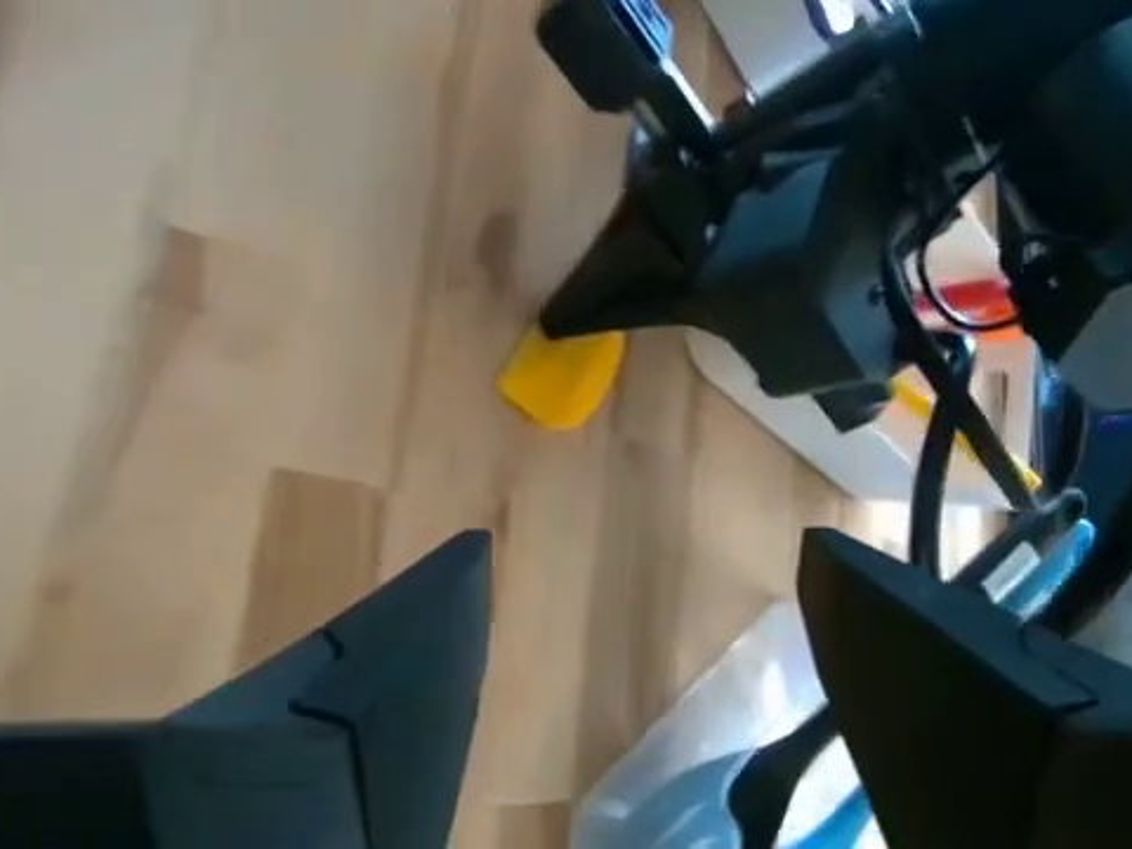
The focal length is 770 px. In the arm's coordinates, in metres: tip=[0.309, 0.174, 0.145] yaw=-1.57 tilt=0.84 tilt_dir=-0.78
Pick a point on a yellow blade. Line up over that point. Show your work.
Yellow blade: pixel (562, 376)
Where the gripper would land: (297, 566)
Error right in the image: about 0.097 m
Error up in the image: about 0.076 m
Image right, in the arm's axes = (cos(yaw), sin(yaw)) = (cos(-1.57), sin(-1.57)) = (0.001, -1.000)
Image up, in the arm's axes = (-sin(yaw), cos(yaw)) = (1.000, 0.001)
Move = error right * image right + error up * image up = 0.097 * (0.001, -1.000) + 0.076 * (1.000, 0.001) = (0.076, -0.097) m
Target = tip + move = (0.309, 0.174) + (0.076, -0.097) = (0.385, 0.077) m
Distance to move = sqrt(0.076^2 + (-0.097)^2) = 0.123 m
Lined up to begin with (within 0.02 m)? 0.123 >= 0.02, so no
